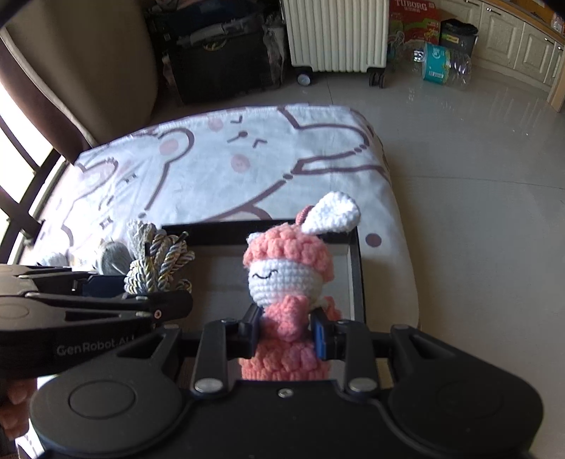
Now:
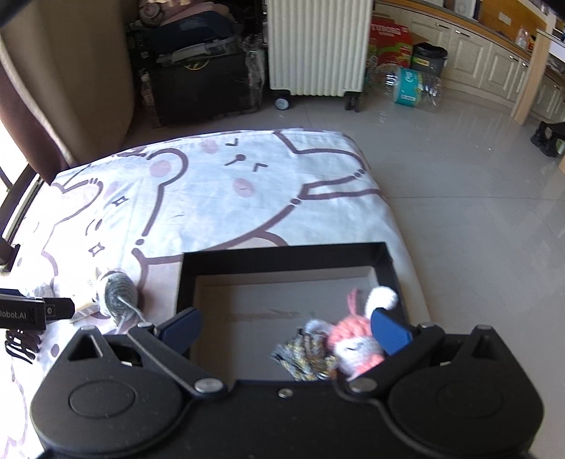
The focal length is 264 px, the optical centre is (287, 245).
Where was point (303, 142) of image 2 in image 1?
[306, 117]
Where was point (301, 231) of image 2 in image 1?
[287, 205]
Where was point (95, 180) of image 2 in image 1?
[112, 160]
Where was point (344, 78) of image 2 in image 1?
[366, 53]
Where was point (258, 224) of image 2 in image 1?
[248, 198]
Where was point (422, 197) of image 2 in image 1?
[442, 177]
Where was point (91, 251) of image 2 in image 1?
[101, 224]
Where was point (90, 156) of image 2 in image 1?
[111, 137]
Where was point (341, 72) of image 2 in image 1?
[362, 48]
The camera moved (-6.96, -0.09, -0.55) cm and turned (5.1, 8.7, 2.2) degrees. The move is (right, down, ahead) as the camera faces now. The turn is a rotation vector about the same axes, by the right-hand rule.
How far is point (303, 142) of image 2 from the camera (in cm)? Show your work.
Same point in image 1: (306, 117)
Lens distortion: too large to triangulate
Depth by eye ≈ 45.2 cm
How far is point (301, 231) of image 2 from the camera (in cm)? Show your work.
Same point in image 1: (287, 205)
Lens distortion: small
Without the rotation = (287, 205) rotated by (-5.1, -8.7, -2.2) degrees = (246, 229)
Parallax in x = 246 − 301 = -55 px
Pixels from centre = 246 − 287 = -41 px
Depth = (focal length × move right − pixels from centre × move ahead) ÷ parallax = (264 × (-6.96) − (-41) × (-0.55)) ÷ (-55) = (-1837.44 − 22.55) ÷ (-55) = -1859.99 ÷ (-55) = 33.8 cm
